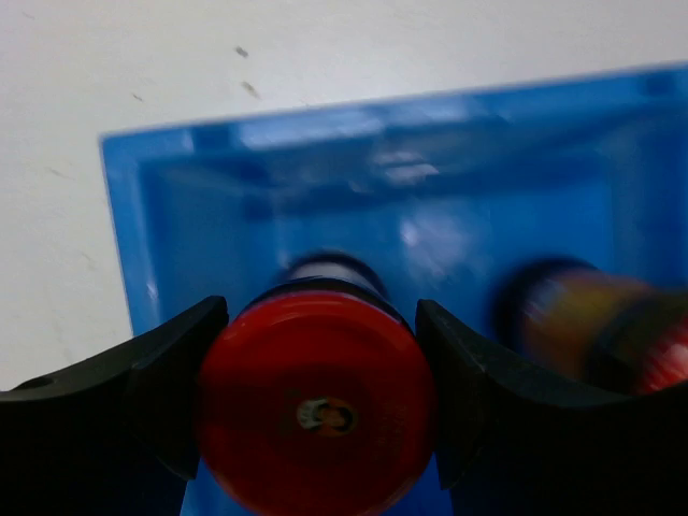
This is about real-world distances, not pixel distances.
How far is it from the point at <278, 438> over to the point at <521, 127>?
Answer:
12 centimeters.
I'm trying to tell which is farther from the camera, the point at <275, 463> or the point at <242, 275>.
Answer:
The point at <242, 275>.
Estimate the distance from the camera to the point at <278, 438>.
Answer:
9 centimeters.
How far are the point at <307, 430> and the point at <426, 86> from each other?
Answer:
20 centimeters.
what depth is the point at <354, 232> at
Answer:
24 centimeters.
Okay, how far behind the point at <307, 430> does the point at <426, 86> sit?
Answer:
14 centimeters.
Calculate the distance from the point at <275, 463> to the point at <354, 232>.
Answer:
16 centimeters.
